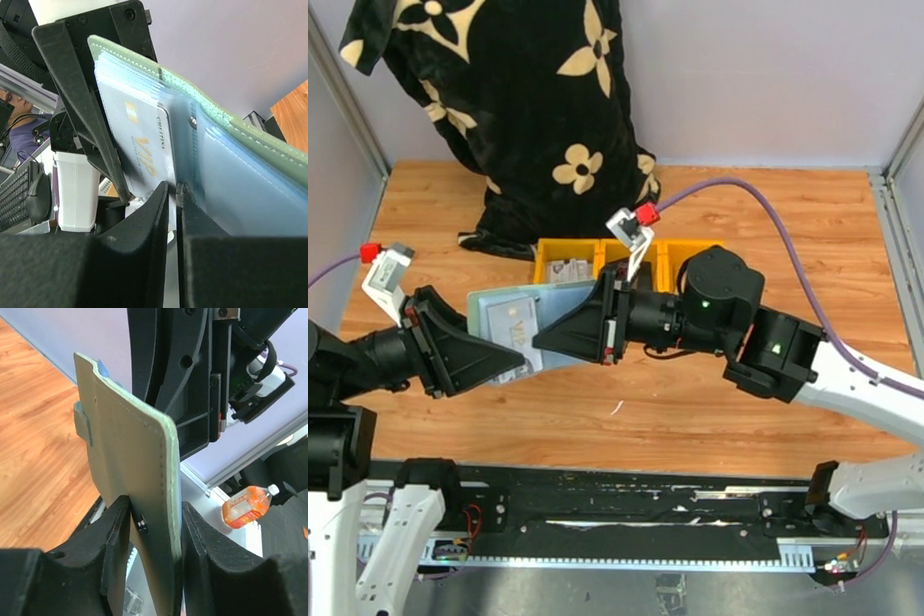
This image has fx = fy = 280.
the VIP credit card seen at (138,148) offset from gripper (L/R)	Left 0.8 in
